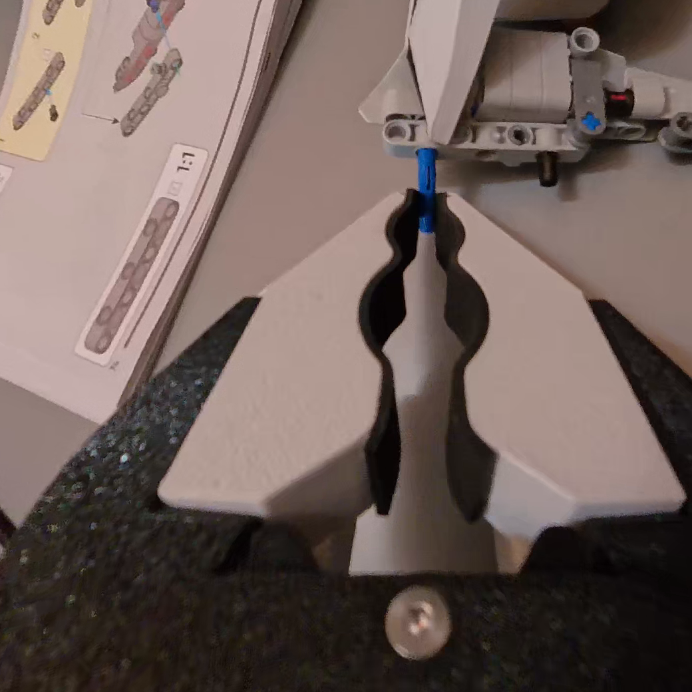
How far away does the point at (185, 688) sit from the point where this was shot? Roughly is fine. 5 cm.
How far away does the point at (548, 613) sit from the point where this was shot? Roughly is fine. 5 cm.
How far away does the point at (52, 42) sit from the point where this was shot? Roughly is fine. 22 cm.
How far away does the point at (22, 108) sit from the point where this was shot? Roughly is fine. 23 cm.
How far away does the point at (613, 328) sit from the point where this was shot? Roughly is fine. 9 cm.
